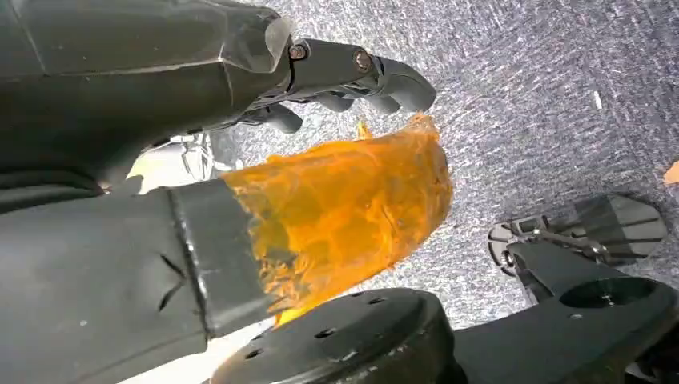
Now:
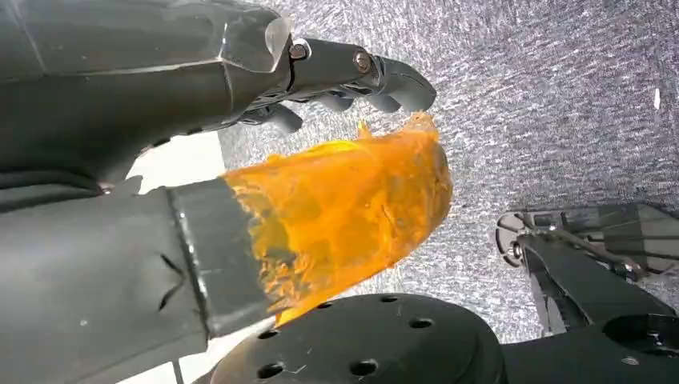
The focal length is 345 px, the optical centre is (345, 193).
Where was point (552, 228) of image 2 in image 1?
[536, 231]
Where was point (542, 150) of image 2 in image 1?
[513, 162]
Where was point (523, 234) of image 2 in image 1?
[512, 242]
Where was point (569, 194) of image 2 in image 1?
[546, 198]
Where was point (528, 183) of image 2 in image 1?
[508, 194]
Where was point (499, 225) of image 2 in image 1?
[489, 238]
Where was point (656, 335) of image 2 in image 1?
[608, 297]
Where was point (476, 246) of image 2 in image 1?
[474, 263]
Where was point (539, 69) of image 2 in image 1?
[493, 91]
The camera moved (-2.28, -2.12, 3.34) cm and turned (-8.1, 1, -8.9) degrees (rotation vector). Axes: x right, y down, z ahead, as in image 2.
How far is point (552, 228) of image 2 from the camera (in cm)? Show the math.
Match in image 1: (536, 231)
Lens distortion: small
Without the rotation = (536, 231) rotated by (8.1, -1, 8.9) degrees = (522, 210)
Shift in x = 522 - 552 = -30 px
Pixels from centre = 522 - 345 = 177 px
Depth = (focal length * move right - pixels from centre * move ahead) / shift = (345 * (-2.28) - 177 * 3.34) / (-30) = (-786.6 - 591.18) / (-30) = -1377.78 / (-30) = 45.9 cm
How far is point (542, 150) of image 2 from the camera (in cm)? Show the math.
Match in image 1: (513, 162)
Lens distortion: small
Without the rotation = (513, 162) rotated by (8.1, -1, 8.9) degrees = (515, 139)
Shift in x = 515 - 542 = -27 px
Pixels from centre = 515 - 345 = 170 px
Depth = (focal length * move right - pixels from centre * move ahead) / shift = (345 * (-2.28) - 170 * 3.34) / (-27) = (-786.6 - 567.8) / (-27) = -1354.4 / (-27) = 50.2 cm
